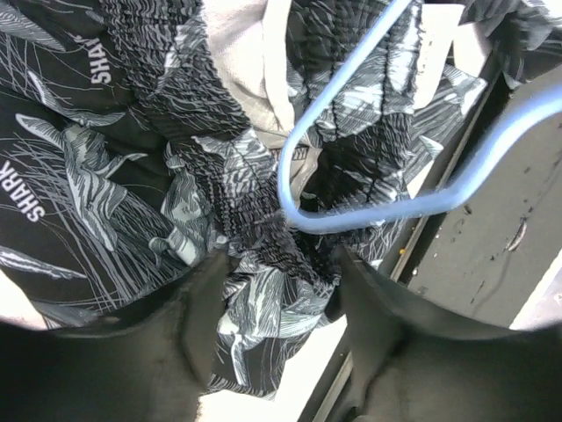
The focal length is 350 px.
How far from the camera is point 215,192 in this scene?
14.7cm

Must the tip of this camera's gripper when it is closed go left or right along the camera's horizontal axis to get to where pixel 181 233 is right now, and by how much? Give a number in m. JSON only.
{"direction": "left", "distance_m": 0.048}

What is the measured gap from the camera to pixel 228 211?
15.2 cm

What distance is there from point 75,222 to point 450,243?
0.229m

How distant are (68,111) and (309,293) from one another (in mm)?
152

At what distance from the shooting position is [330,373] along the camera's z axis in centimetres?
27.0

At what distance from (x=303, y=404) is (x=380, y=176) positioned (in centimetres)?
22.2

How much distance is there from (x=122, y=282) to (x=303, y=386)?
0.598ft

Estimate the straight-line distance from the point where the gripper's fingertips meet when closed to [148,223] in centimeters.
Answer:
6.1

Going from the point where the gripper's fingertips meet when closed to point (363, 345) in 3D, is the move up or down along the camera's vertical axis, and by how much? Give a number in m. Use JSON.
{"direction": "down", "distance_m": 0.022}

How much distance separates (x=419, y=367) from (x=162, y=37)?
0.392ft

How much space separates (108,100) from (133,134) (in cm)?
1.6

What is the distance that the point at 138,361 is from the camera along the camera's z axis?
0.062m

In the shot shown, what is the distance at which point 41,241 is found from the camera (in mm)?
136

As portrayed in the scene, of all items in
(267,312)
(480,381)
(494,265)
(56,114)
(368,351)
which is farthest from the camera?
(494,265)

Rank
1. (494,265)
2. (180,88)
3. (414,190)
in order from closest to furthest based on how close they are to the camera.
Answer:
(180,88) → (414,190) → (494,265)

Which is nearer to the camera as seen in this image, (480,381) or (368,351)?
(480,381)

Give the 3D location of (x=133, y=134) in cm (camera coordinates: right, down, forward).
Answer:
(-6.4, -3.3, 14.4)

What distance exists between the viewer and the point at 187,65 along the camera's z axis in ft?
0.380

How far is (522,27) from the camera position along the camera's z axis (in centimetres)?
16.3

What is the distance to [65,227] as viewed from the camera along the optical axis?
135 millimetres

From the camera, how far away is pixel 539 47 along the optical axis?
0.550 feet

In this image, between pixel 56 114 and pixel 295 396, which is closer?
pixel 56 114

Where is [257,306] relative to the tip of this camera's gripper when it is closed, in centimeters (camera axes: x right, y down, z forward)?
(-1.5, 3.5, 4.8)

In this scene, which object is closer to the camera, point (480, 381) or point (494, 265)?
point (480, 381)

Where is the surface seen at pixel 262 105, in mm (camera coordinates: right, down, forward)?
(-9, -41, 130)

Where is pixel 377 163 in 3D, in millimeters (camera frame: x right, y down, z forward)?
(35, -19, 132)
